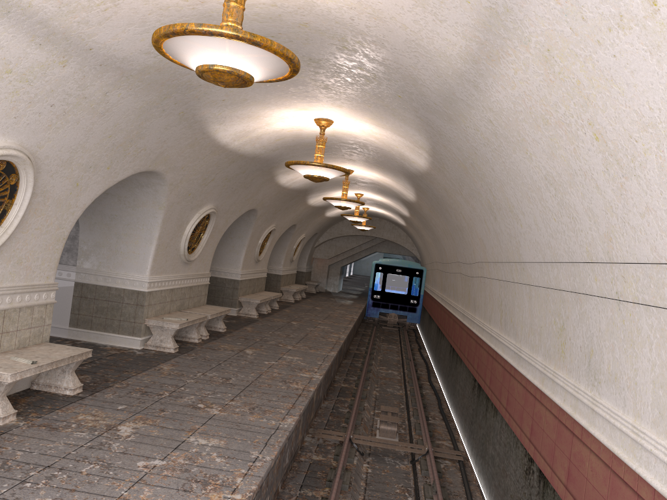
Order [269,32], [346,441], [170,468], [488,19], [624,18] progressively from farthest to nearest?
[346,441], [269,32], [170,468], [488,19], [624,18]

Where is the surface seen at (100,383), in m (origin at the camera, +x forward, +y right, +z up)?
(7.33, -2.96, -1.69)

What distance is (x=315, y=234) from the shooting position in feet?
87.5

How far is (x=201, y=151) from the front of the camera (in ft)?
28.9

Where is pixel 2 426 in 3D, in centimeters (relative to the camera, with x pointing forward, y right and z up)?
(543, -312, -166)

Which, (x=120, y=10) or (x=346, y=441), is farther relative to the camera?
(x=346, y=441)

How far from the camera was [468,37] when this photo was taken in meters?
3.84

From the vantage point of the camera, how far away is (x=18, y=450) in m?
4.93

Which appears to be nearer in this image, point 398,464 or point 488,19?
point 488,19

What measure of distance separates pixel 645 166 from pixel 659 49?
2.38ft

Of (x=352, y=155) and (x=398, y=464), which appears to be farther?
(x=352, y=155)

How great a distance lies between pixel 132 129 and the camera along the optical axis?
6839mm

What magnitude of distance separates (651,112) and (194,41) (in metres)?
2.61

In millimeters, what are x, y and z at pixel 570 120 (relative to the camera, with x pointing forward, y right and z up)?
(3444, 1416, 771)

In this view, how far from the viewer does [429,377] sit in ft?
50.8

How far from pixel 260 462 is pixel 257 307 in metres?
11.8

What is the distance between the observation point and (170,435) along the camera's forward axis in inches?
226

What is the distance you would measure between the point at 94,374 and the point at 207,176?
12.5 feet

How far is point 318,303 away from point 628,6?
20.5 metres

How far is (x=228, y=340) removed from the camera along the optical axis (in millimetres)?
11621

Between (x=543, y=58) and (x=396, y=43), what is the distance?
1.83 meters

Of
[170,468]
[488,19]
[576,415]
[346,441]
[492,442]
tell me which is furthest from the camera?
[346,441]

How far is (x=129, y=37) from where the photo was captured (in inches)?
201
